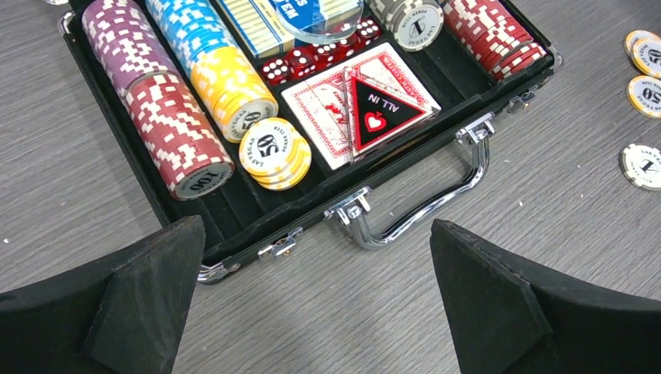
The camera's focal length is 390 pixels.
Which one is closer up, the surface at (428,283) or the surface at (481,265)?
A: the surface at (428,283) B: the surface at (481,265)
B: the surface at (481,265)
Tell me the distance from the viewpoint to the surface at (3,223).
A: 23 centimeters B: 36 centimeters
A: 23 centimeters
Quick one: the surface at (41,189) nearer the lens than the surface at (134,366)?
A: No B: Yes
A: No
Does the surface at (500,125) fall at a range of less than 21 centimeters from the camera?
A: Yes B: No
B: No
